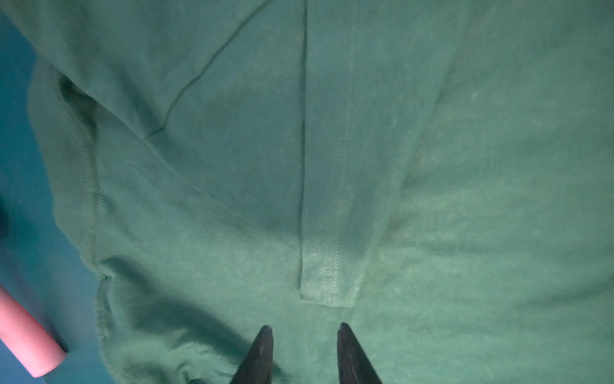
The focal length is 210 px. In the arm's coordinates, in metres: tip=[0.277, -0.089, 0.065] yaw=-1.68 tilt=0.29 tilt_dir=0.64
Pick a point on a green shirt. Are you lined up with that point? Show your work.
Green shirt: at (432, 166)
Where the gripper would land: (317, 265)
Gap right in the image ≈ 0.061 m
Gap up in the image ≈ 0.062 m
Image right, in the arm's axes = (cos(yaw), sin(yaw)) = (cos(-1.68), sin(-1.68)) = (-0.109, -0.994)
Image up, in the arm's axes = (-sin(yaw), cos(yaw)) = (0.994, -0.109)
Move = gap right · image right + gap up · image up = 0.061 · (-0.109, -0.994) + 0.062 · (0.994, -0.109) = (0.055, -0.067) m
Goal = tip + move = (0.277, -0.089) + (0.055, -0.067) = (0.332, -0.156) m
Distance to move = √(0.055² + (-0.067)²) = 0.087 m
Lined up (within 0.02 m)? 0.087 ≥ 0.02, so no
